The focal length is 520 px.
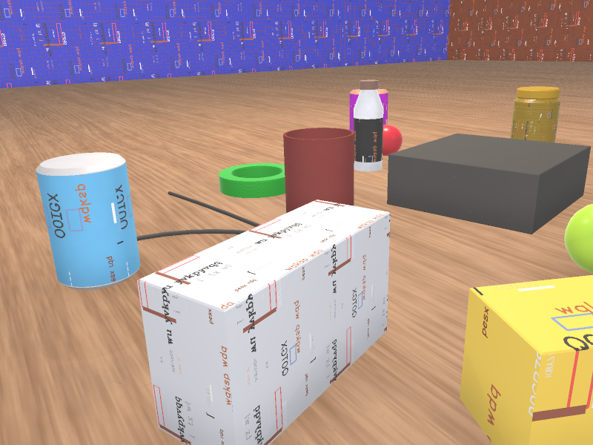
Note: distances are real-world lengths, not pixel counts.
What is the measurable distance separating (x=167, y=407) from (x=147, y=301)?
0.062 metres

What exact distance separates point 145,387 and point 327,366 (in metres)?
0.115

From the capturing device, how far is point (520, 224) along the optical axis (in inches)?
22.06

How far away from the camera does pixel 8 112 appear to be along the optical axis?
182.9cm

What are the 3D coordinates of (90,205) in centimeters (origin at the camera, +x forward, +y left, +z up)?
(43.5, 17.3, 1.4)

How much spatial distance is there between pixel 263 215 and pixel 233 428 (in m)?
0.412

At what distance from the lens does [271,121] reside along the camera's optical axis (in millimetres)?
1421

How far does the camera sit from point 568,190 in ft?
2.046

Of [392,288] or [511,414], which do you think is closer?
[511,414]

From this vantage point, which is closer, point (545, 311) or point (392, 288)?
point (545, 311)

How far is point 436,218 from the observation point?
61.5 centimetres

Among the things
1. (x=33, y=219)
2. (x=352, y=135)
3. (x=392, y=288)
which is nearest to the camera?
(x=392, y=288)

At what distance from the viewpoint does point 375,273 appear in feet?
1.140

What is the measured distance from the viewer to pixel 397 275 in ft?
1.542

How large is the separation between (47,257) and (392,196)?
0.407 m

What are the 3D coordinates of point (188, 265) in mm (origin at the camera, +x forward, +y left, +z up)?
(276, 57, -23)

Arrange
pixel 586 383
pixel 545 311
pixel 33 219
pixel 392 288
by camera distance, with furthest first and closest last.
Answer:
pixel 33 219, pixel 392 288, pixel 545 311, pixel 586 383

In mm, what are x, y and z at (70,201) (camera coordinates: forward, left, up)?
(430, 188, 17)

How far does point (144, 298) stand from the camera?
261 millimetres

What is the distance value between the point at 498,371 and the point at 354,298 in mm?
98

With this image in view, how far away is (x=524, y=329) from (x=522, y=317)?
0.040 ft

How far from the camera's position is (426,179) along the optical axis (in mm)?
624

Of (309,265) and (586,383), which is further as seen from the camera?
(309,265)
